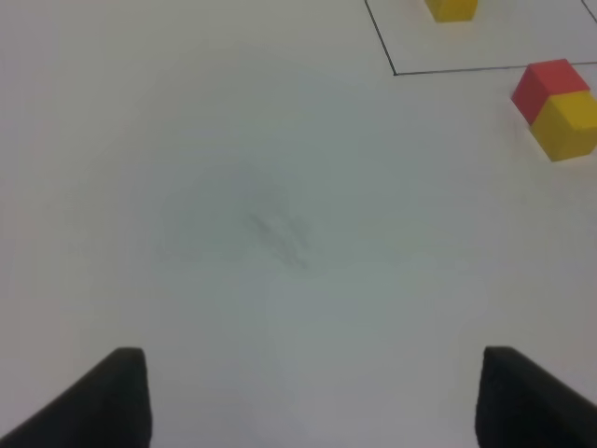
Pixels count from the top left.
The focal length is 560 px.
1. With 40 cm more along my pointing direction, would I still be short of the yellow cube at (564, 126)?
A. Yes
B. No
B. No
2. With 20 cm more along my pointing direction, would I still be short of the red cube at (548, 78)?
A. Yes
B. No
A. Yes
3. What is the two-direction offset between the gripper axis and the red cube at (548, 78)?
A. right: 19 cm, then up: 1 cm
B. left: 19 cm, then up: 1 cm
A. right: 19 cm, then up: 1 cm
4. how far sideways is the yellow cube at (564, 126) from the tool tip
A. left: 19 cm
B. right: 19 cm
B. right: 19 cm
